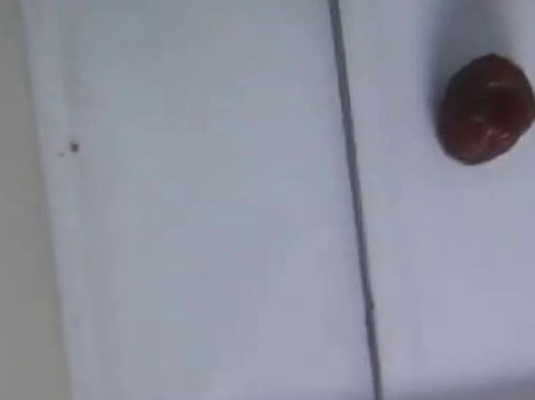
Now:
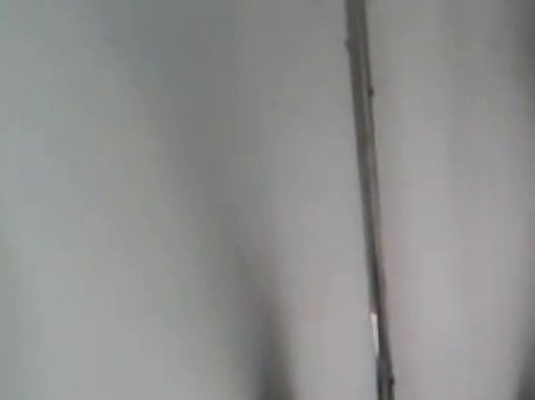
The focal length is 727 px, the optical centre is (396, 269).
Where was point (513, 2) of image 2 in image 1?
[409, 123]
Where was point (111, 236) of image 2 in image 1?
[190, 260]
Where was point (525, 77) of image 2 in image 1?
[419, 160]
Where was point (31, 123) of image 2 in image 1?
[145, 195]
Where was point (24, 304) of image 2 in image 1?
[133, 307]
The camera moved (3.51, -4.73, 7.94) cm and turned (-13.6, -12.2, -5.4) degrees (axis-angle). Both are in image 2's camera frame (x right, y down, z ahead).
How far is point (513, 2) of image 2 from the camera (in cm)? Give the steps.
Same point in image 1: (409, 123)
Lens distortion: small
Corrected for the turn = (409, 123) rotated by (13.6, 12.2, 5.4) degrees = (599, -67)
Parallax in x = 599 - 513 = 86 px
Pixels from centre = 599 - 396 = 203 px
Depth = (focal length × move right - pixels from centre × move ahead) / parallax = (727 × 3.51 - 203 × 7.94) / 86 = (2551.77 - 1611.82) / 86 = 939.95 / 86 = 10.9 cm
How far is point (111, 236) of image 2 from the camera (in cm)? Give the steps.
Same point in image 1: (190, 260)
Lens distortion: small
Corrected for the turn = (190, 260) rotated by (13.6, 12.2, 5.4) degrees = (356, 74)
Parallax in x = 356 - 111 = 245 px
Pixels from centre = 356 - 396 = -40 px
Depth = (focal length × move right - pixels from centre × move ahead) / parallax = (727 × 3.51 - (-40) × 7.94) / 245 = (2551.77 - (-317.6)) / 245 = 2869.37 / 245 = 11.7 cm
